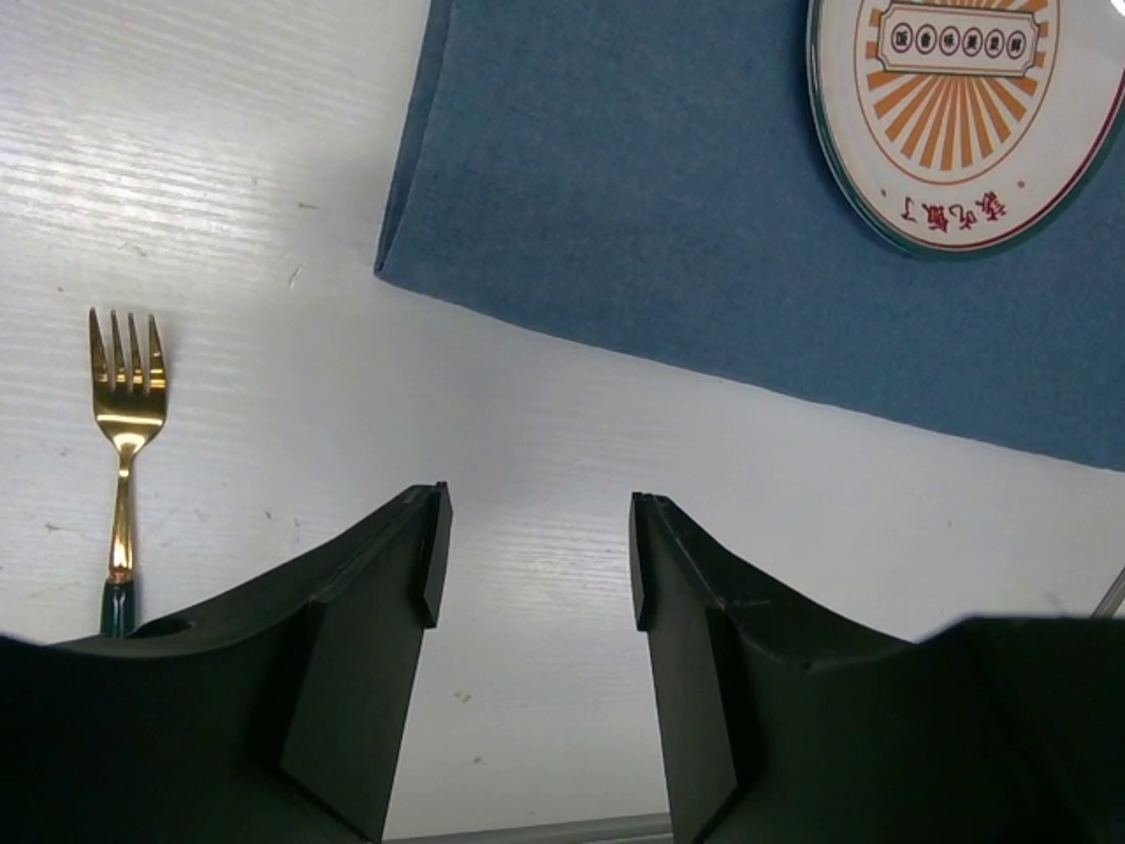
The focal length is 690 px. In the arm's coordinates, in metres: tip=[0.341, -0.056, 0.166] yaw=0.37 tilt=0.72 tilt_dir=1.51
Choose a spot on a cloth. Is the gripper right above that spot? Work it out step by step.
Cloth: pixel (616, 183)
Going straight down, the gripper lands at: (421, 385)
Error right in the picture ~ 0.081 m
Error up in the picture ~ 0.083 m
Picture right, in the arm's axes = (cos(yaw), sin(yaw)) = (cos(0.37), sin(0.37)) = (0.932, 0.362)
Picture up, in the arm's axes = (-sin(yaw), cos(yaw)) = (-0.362, 0.932)
Move = error right * picture right + error up * picture up = 0.081 * (0.932, 0.362) + 0.083 * (-0.362, 0.932) = (0.045, 0.107) m
Target = tip + move = (0.341, -0.056) + (0.045, 0.107) = (0.386, 0.051) m
Distance to move = sqrt(0.045**2 + 0.107**2) = 0.116 m
Lined up (within 0.02 m)? 0.116 >= 0.02, so no
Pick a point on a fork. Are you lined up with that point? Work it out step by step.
Fork: pixel (130, 408)
Going straight down, the gripper lands at: (421, 385)
Error right in the picture ~ -0.108 m
Error up in the picture ~ -0.002 m
Picture right, in the arm's axes = (cos(yaw), sin(yaw)) = (cos(0.37), sin(0.37)) = (0.932, 0.362)
Picture up, in the arm's axes = (-sin(yaw), cos(yaw)) = (-0.362, 0.932)
Move = error right * picture right + error up * picture up = -0.108 * (0.932, 0.362) + (-0.002) * (-0.362, 0.932) = (-0.100, -0.041) m
Target = tip + move = (0.341, -0.056) + (-0.100, -0.041) = (0.241, -0.097) m
Distance to move = sqrt((-0.100)**2 + (-0.041)**2) = 0.108 m
Lined up (within 0.02 m)? 0.108 >= 0.02, so no
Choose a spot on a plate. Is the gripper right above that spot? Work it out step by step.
Plate: pixel (967, 113)
Going straight down, the gripper lands at: (421, 385)
Error right in the picture ~ 0.269 m
Error up in the picture ~ 0.126 m
Picture right, in the arm's axes = (cos(yaw), sin(yaw)) = (cos(0.37), sin(0.37)) = (0.932, 0.362)
Picture up, in the arm's axes = (-sin(yaw), cos(yaw)) = (-0.362, 0.932)
Move = error right * picture right + error up * picture up = 0.269 * (0.932, 0.362) + 0.126 * (-0.362, 0.932) = (0.205, 0.215) m
Target = tip + move = (0.341, -0.056) + (0.205, 0.215) = (0.546, 0.159) m
Distance to move = sqrt(0.205**2 + 0.215**2) = 0.297 m
Lined up (within 0.02 m)? 0.297 >= 0.02, so no
